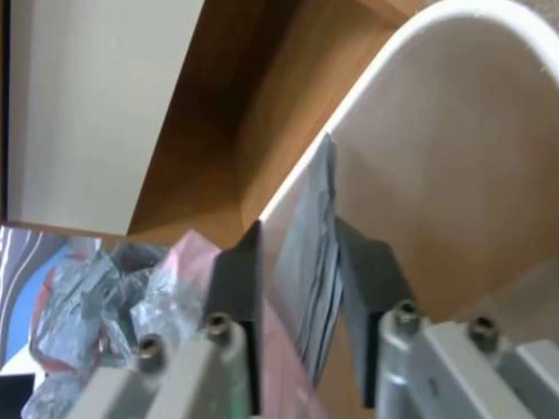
Tell me the distance between the camera and pixel (x=90, y=322). A rough figure will do.
933 mm
how far away is pixel (x=16, y=79) from the camera in this shot
A rough figure will do.
336 mm
camera to pixel (x=56, y=314) longer than camera to pixel (x=232, y=198)? (Y/N)
Y
I'd like to know which is nearer the camera: pixel (x=70, y=279) or pixel (x=192, y=95).
Pixel (x=192, y=95)
What is the Euclidean distance between pixel (x=90, y=322) and pixel (x=192, y=95)? A rough figure will do.
537 mm
Work out how far pixel (x=64, y=128) is from the camera's viewpoint. A rough figure will do.
391 mm
Now find how far pixel (x=16, y=79) is from pixel (x=56, y=314). A rough figure will do.
755 mm
